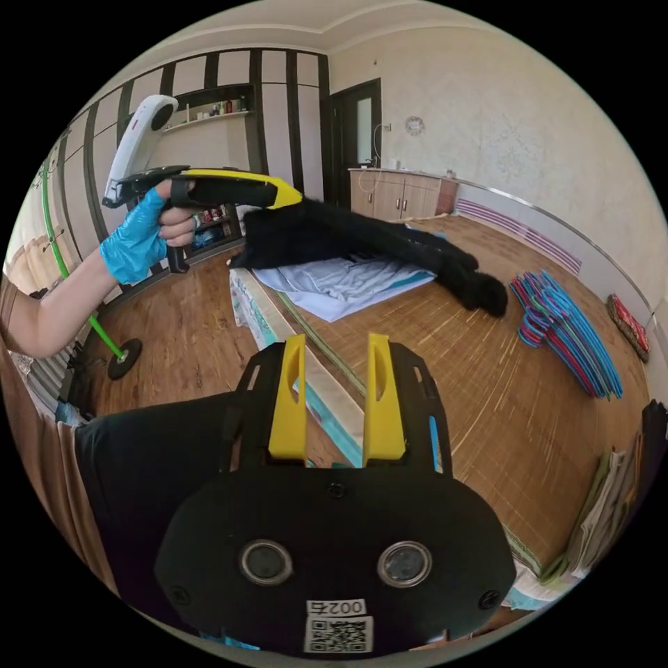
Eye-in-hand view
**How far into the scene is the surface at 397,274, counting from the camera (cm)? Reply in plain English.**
It's about 53.6 centimetres away.

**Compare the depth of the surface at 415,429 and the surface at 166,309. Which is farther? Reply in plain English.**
The surface at 166,309, it's more distant.

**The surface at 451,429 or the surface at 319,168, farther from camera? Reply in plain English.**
I'd go with the surface at 319,168.

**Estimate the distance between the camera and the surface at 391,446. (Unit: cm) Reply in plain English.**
Approximately 6.1 centimetres.

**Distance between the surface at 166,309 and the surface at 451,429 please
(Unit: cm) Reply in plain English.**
That's roughly 234.9 centimetres.

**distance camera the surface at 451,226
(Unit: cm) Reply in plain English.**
About 115.6 centimetres.

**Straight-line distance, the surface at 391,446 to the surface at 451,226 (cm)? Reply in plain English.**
Approximately 161.8 centimetres.

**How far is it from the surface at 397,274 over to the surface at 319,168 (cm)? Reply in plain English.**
Just about 333.3 centimetres.

